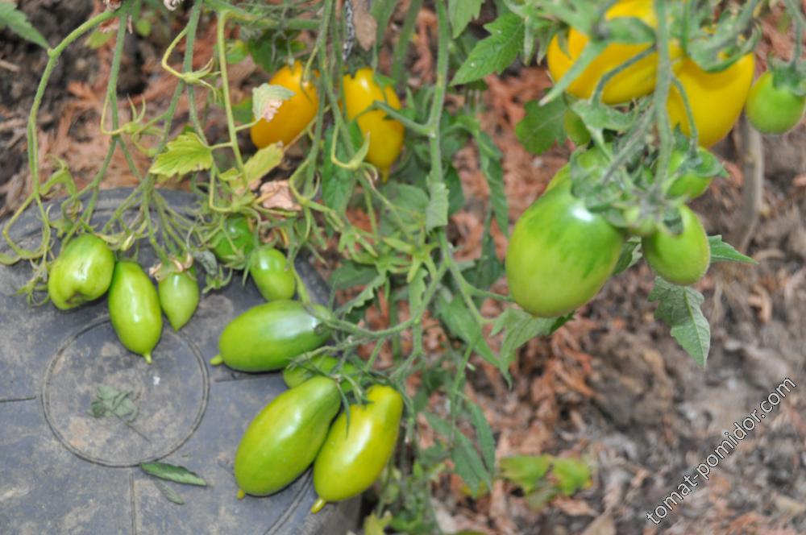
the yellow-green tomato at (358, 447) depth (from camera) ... 76.2 centimetres
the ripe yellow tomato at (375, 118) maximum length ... 6.7 centimetres
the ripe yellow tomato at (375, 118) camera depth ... 82.6 centimetres
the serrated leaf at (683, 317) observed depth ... 68.2 centimetres
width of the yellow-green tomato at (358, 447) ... 3.8 centimetres
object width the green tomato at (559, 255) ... 5.4 centimetres
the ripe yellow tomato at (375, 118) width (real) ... 3.3 centimetres
